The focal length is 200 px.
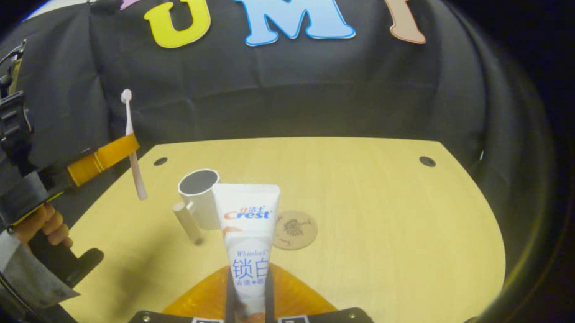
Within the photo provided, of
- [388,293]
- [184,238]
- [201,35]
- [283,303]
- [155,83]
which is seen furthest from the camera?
[155,83]

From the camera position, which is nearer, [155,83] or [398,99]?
[398,99]

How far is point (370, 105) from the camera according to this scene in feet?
1.951

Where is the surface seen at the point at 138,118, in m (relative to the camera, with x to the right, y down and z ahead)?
(-0.707, -0.262, 0.755)

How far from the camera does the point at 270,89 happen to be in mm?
643

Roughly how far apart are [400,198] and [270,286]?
0.379 m

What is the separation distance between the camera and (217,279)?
0.326 ft

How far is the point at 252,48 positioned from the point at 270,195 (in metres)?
0.665

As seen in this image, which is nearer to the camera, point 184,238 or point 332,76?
point 184,238

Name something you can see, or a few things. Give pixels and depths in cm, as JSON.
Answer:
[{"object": "toothpaste", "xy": [247, 243], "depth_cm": 10.0}, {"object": "cup", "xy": [198, 196], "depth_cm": 28.3}, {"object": "coaster", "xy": [294, 230], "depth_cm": 33.3}]

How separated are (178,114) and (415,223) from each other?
0.900 metres

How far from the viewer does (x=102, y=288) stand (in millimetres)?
172

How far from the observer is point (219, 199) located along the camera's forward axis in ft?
0.329

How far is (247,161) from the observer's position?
0.554 metres

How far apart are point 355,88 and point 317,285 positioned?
0.599 m

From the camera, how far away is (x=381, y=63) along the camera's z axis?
1.647 ft

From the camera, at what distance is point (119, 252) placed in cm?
26.1

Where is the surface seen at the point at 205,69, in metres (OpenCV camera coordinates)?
(-0.283, -0.403, 0.629)
